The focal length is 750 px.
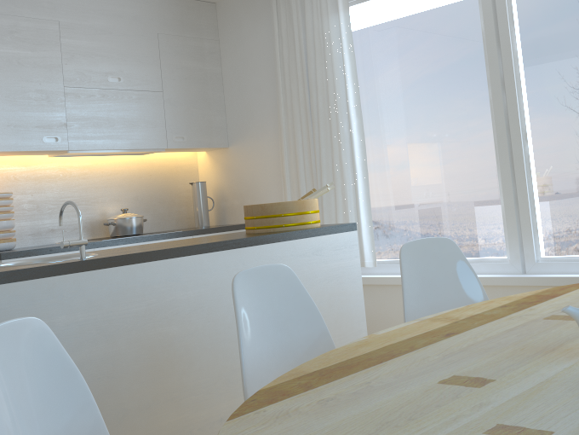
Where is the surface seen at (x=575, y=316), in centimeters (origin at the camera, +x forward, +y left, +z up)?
(148, -55, -19)

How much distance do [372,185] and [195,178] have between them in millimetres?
1693

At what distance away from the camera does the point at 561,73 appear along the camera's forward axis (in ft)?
13.6

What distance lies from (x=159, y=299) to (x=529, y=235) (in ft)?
7.73

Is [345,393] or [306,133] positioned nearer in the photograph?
[345,393]

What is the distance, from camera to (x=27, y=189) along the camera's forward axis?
5067 mm

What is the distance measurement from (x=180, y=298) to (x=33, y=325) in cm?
134

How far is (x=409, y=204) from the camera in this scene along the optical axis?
489cm

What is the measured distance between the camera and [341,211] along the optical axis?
5.03 metres

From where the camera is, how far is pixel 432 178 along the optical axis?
4.76 meters

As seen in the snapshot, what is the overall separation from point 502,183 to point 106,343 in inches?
103

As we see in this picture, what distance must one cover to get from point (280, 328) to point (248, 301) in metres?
0.15

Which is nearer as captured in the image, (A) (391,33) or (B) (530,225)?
(B) (530,225)

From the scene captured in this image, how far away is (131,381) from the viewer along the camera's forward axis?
278cm

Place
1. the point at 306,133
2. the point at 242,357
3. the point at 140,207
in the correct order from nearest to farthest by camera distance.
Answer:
1. the point at 242,357
2. the point at 306,133
3. the point at 140,207

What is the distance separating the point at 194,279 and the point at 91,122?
2370 mm

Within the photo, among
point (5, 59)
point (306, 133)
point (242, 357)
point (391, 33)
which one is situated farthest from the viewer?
point (306, 133)

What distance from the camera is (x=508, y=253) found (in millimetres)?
4435

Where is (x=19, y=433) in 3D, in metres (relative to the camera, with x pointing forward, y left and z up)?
(1.49, 0.52, -0.41)

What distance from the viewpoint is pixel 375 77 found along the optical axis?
16.4 feet

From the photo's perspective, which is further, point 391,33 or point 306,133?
point 306,133

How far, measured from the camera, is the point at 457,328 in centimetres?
194

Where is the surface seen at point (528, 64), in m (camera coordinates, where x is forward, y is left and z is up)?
(4.26, -1.37, 0.87)
